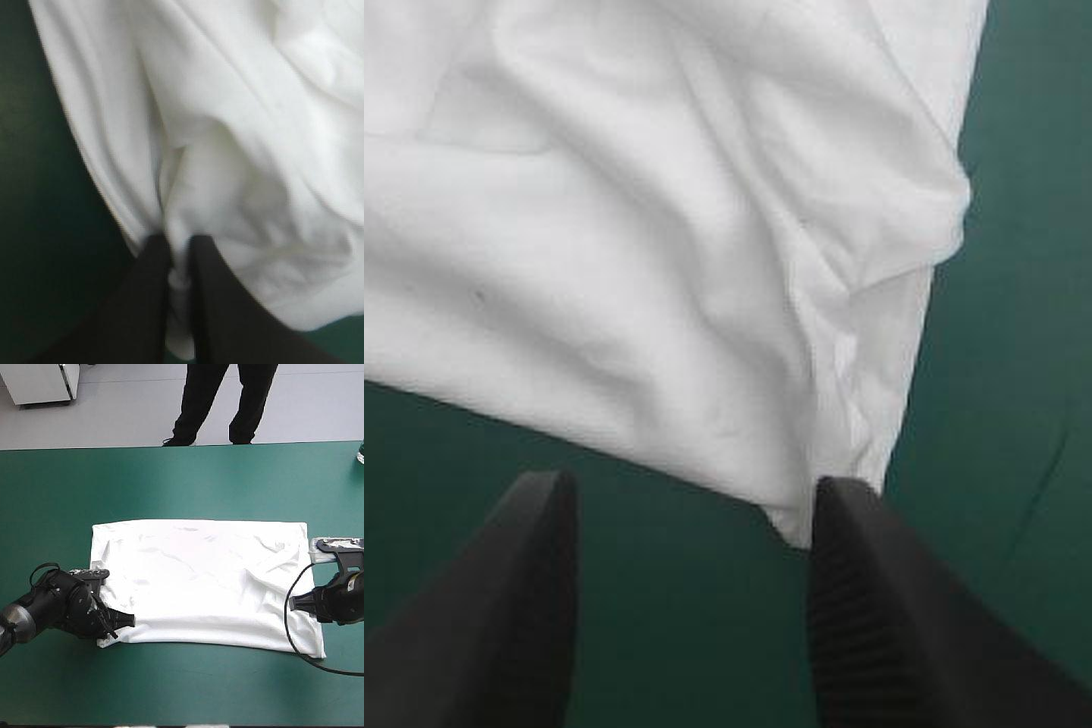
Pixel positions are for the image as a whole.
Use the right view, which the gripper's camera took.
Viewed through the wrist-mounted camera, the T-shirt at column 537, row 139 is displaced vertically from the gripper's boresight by 0.017 meters up.
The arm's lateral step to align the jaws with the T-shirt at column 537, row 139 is 0.037 meters to the left.
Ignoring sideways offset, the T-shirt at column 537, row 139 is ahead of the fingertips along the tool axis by 0.141 meters.
